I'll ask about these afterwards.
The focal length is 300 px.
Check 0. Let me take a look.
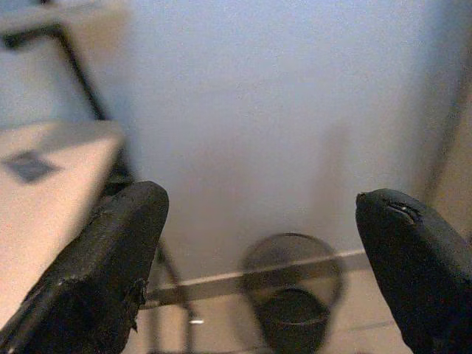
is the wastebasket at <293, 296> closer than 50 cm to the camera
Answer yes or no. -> no
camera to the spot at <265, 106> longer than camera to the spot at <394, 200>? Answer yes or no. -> yes
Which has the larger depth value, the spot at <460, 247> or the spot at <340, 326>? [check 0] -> spot at <340, 326>
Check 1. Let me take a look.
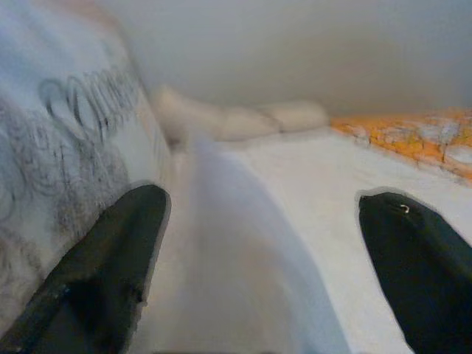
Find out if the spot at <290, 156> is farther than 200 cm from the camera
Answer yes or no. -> no
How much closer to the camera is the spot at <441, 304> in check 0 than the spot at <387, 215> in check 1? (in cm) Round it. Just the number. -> 2
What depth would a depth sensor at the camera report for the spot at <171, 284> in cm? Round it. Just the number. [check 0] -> 88
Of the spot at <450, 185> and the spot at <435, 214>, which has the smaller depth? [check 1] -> spot at <435, 214>
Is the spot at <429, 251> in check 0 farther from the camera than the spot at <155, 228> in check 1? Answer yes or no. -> no
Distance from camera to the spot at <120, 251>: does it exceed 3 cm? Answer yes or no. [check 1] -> yes
